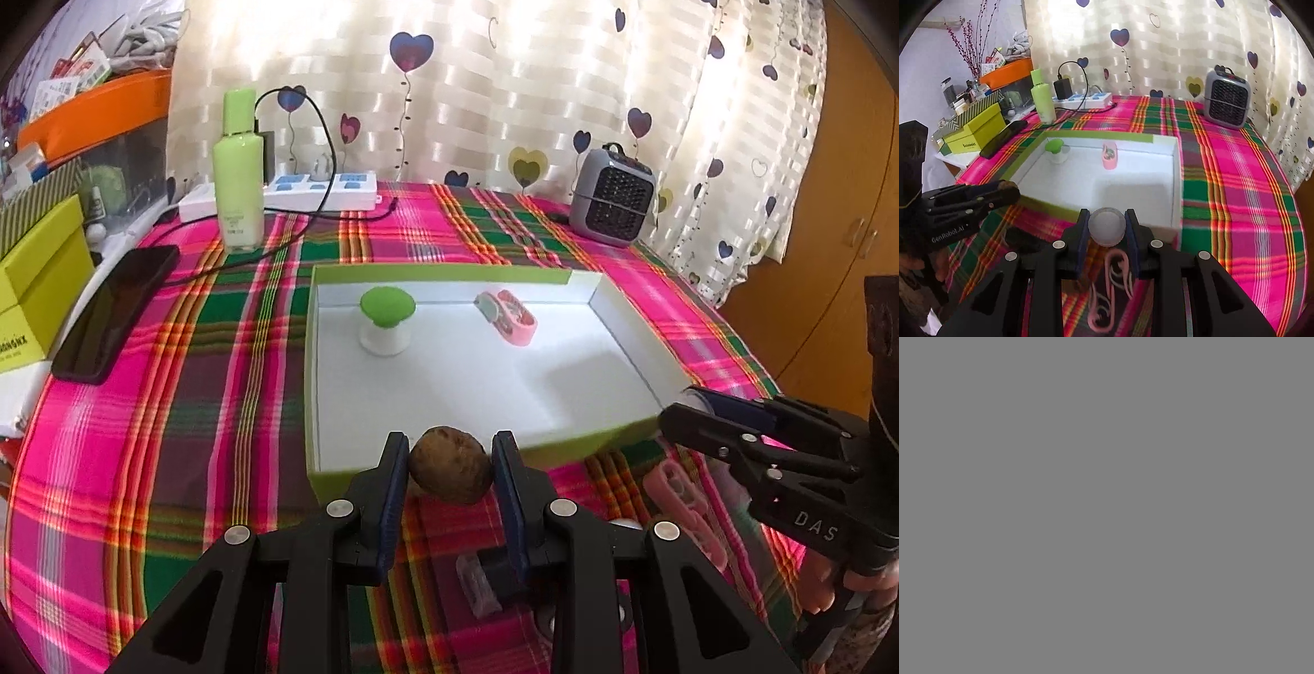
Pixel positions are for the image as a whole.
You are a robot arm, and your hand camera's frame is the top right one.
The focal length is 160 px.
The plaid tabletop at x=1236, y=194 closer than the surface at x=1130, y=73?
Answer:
Yes.
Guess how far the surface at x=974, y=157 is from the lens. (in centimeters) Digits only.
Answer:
35.5
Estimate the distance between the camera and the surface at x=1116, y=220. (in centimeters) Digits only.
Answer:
11.3
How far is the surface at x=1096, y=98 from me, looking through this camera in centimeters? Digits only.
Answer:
41.2
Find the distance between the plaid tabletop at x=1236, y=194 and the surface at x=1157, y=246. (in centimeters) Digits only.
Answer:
18.5
